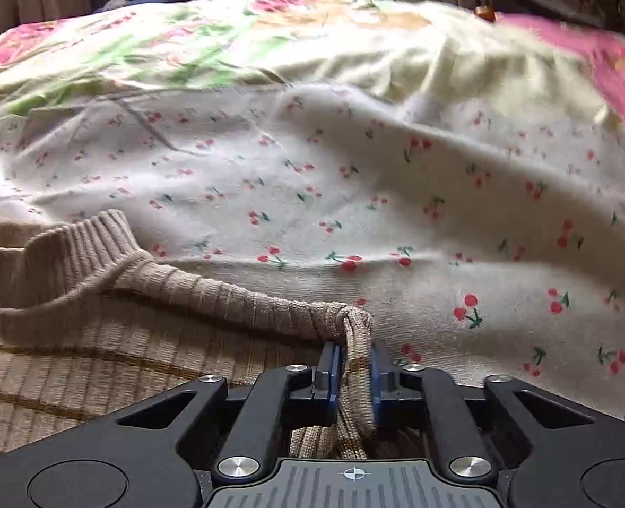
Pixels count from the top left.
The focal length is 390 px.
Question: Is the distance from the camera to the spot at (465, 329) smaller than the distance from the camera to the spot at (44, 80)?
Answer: Yes

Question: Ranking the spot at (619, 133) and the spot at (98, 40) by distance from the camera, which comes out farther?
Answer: The spot at (98, 40)

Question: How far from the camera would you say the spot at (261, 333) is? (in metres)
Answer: 0.148 m

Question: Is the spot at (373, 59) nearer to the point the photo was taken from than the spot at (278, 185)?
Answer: No

